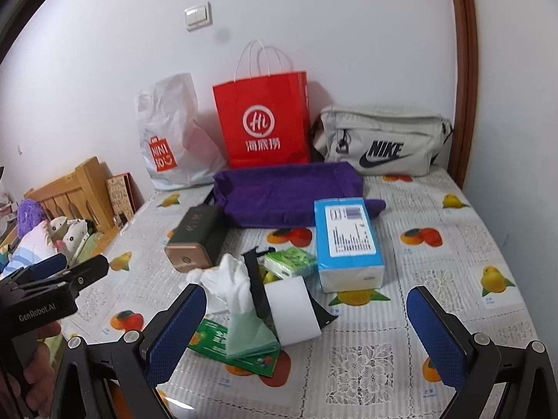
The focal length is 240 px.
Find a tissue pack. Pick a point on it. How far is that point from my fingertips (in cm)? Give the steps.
Where the fingertips would meet: at (308, 283), depth ≈ 12.9 cm
Tissue pack: at (346, 242), depth ≈ 33.1 cm
Forward = object depth - fingertip depth = 33.1 - 12.9 = 20.2 cm
Right of the fingertips ≈ 5.5 cm
Down from the fingertips ≈ -0.3 cm
Straight-line distance = √(forward² + right² + down²) = √(20.2² + 5.5² + (-0.3)²) = 20.9 cm
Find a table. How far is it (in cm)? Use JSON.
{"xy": [379, 380], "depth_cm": 21.7}
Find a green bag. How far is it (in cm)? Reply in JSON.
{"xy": [248, 334], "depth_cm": 26.3}
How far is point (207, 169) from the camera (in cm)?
61.3
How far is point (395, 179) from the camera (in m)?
0.588
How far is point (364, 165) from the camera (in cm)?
58.4
